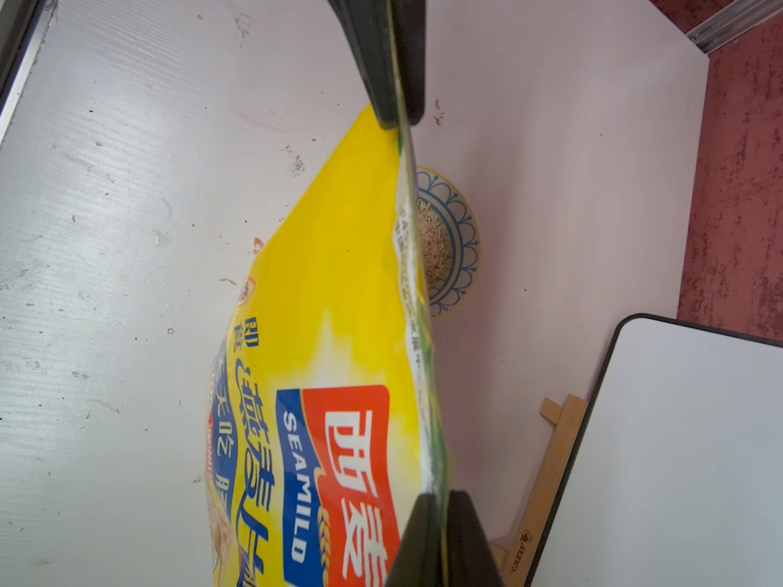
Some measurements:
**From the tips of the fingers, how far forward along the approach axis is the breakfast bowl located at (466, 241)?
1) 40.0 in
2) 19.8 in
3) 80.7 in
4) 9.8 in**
4

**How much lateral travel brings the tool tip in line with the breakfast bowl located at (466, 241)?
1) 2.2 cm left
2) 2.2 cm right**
2

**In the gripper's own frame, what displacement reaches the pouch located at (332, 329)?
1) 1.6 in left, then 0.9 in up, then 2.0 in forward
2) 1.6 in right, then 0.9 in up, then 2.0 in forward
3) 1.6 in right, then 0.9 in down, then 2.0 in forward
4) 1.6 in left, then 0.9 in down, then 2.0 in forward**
1

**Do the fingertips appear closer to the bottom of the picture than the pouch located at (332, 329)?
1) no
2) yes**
2

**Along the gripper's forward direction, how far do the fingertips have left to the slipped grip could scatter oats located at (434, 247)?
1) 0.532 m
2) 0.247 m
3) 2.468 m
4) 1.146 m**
2

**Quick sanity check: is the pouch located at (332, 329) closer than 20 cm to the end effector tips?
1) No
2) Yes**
2

